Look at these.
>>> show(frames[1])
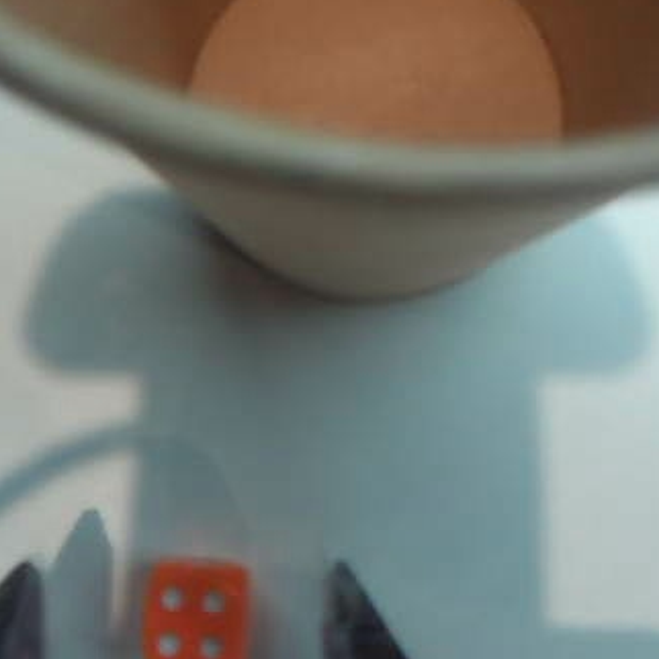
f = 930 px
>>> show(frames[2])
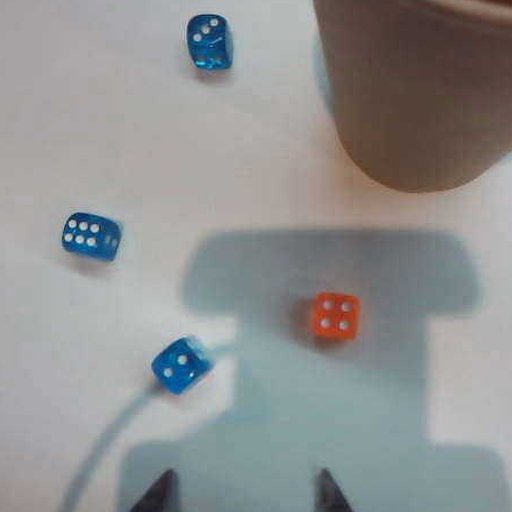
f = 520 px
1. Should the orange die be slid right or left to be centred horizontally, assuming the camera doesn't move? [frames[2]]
Left.
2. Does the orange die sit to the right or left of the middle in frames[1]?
Left.
